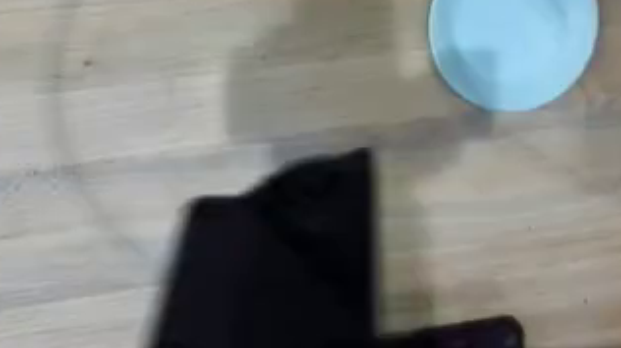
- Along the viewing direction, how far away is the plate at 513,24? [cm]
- The depth is 46.3 cm.
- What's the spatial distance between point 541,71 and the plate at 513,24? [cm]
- Close to 3.7 cm.
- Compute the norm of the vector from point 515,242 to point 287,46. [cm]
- That's roughly 21.2 cm.
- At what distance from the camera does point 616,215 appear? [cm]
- Close to 50.6 cm.
